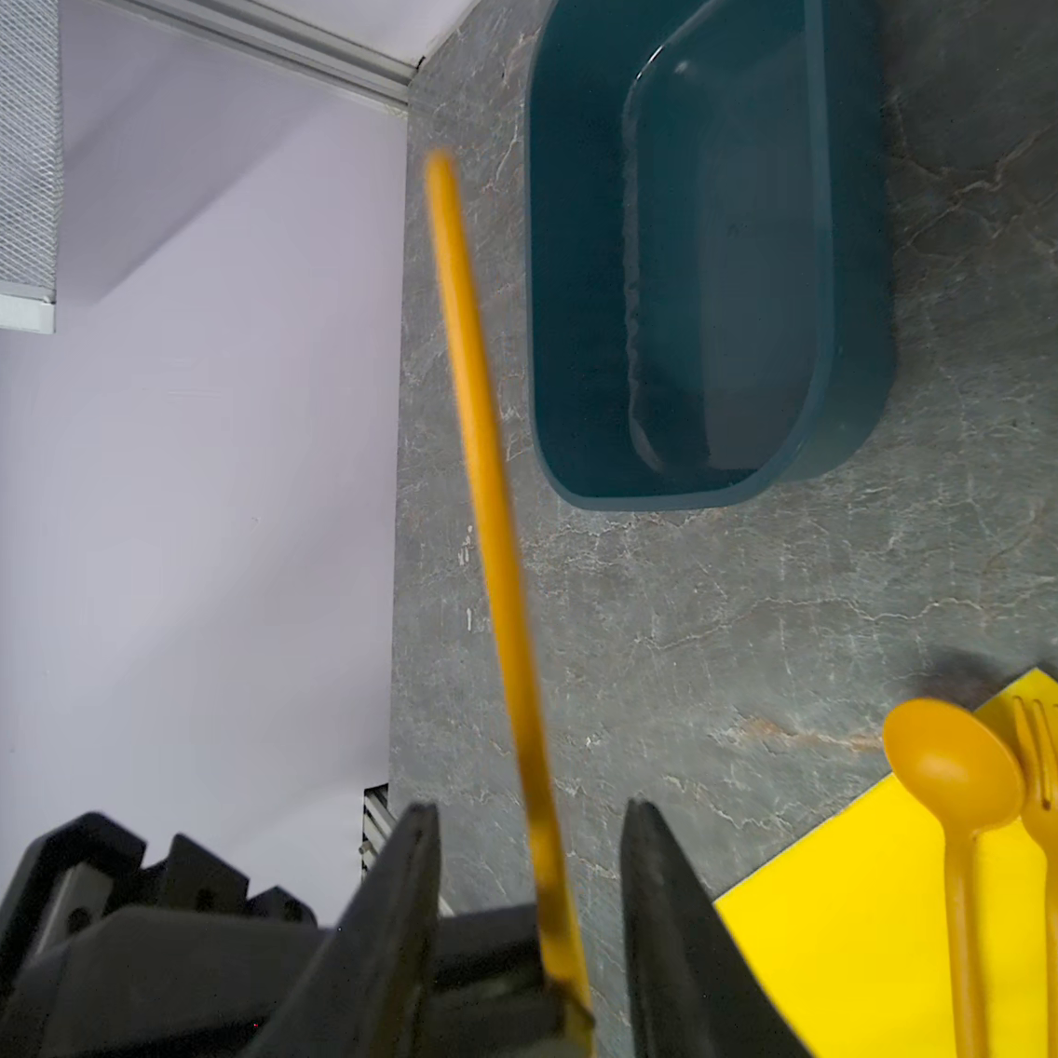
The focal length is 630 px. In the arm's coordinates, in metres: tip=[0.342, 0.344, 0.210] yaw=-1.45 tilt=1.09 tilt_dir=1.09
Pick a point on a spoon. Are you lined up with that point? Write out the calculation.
Spoon: at (950, 757)
Going straight down, the gripper lands at: (1035, 664)
Error right in the image ≈ -0.018 m
Error up in the image ≈ -0.030 m
Image right, in the arm's axes = (cos(yaw), sin(yaw)) = (cos(-1.45), sin(-1.45)) = (0.121, -0.993)
Image up, in the arm's axes = (-sin(yaw), cos(yaw)) = (0.993, 0.121)
Move = error right * image right + error up * image up = -0.018 * (0.121, -0.993) + (-0.030) * (0.993, 0.121) = (-0.032, 0.014) m
Goal = tip + move = (0.342, 0.344) + (-0.032, 0.014) = (0.310, 0.358) m
Length of the move = sqrt((-0.032)^2 + 0.014^2) = 0.035 m
Lined up (within 0.02 m)? 0.035 >= 0.02, so no
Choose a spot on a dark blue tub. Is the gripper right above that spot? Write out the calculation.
Dark blue tub: at (708, 170)
Going straight down, the gripper lands at: (1035, 664)
Error right in the image ≈ -0.121 m
Error up in the image ≈ 0.203 m
Image right, in the arm's axes = (cos(yaw), sin(yaw)) = (cos(-1.45), sin(-1.45)) = (0.121, -0.993)
Image up, in the arm's axes = (-sin(yaw), cos(yaw)) = (0.993, 0.121)
Move = error right * image right + error up * image up = -0.121 * (0.121, -0.993) + 0.203 * (0.993, 0.121) = (0.187, 0.145) m
Goal = tip + move = (0.342, 0.344) + (0.187, 0.145) = (0.529, 0.489) m
Length of the move = sqrt(0.187^2 + 0.145^2) = 0.237 m
Lined up (within 0.02 m)? 0.237 >= 0.02, so no
